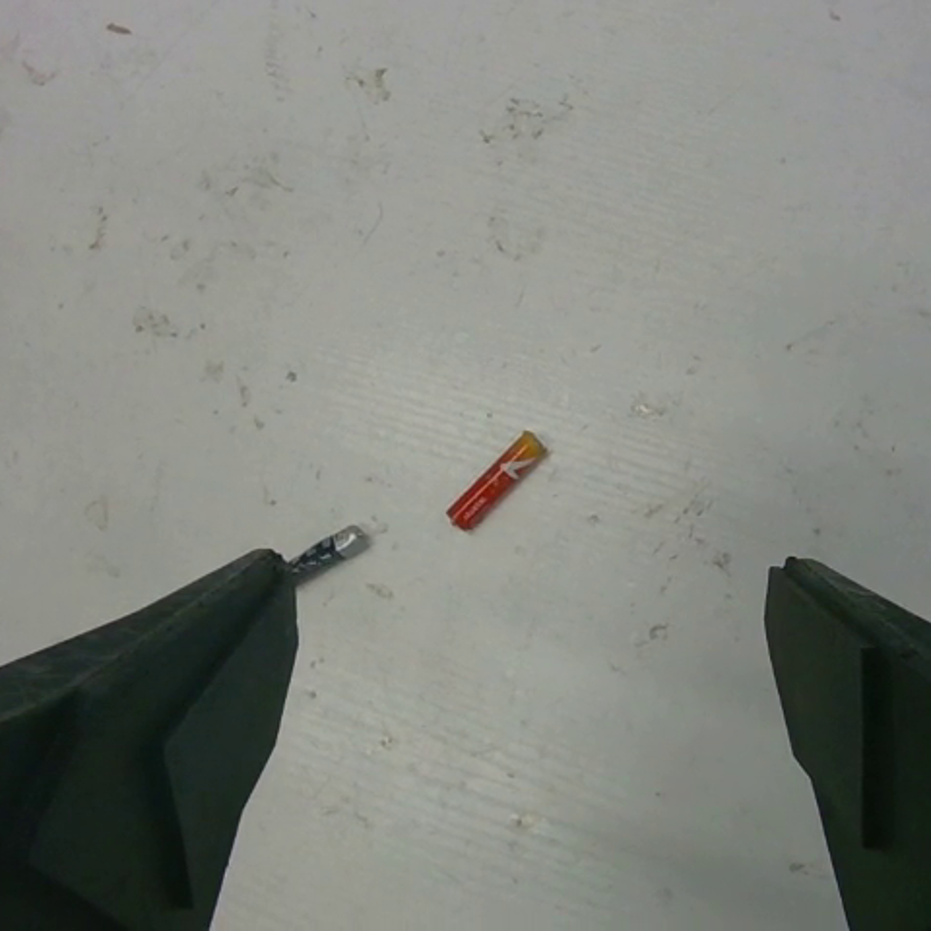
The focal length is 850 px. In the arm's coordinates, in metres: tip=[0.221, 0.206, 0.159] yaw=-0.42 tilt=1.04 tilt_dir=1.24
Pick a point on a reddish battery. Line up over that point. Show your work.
Reddish battery: at (526, 450)
Where the gripper would land: (601, 583)
Error right in the picture ~ -0.027 m
Error up in the picture ~ 0.047 m
Picture right, in the arm's axes = (cos(yaw), sin(yaw)) = (cos(-0.42), sin(-0.42)) = (0.913, -0.408)
Picture up, in the arm's axes = (-sin(yaw), cos(yaw)) = (0.408, 0.913)
Move = error right * picture right + error up * picture up = -0.027 * (0.913, -0.408) + 0.047 * (0.408, 0.913) = (-0.005, 0.054) m
Goal = tip + move = (0.221, 0.206) + (-0.005, 0.054) = (0.216, 0.260) m
Distance to move = sqrt((-0.005)**2 + 0.054**2) = 0.054 m
Already lined up (within 0.02 m)? 0.054 >= 0.02, so no
